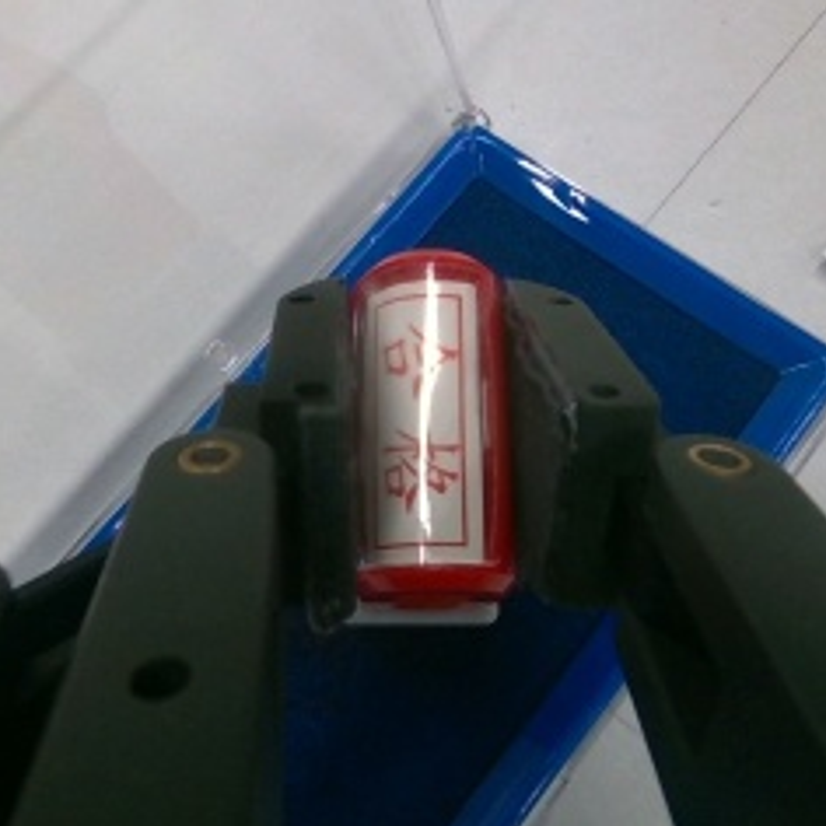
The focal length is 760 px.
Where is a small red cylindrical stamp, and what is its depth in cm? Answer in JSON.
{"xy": [428, 295], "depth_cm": 10.6}
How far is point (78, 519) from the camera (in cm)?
14.9
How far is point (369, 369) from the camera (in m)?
0.107
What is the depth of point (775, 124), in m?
0.160
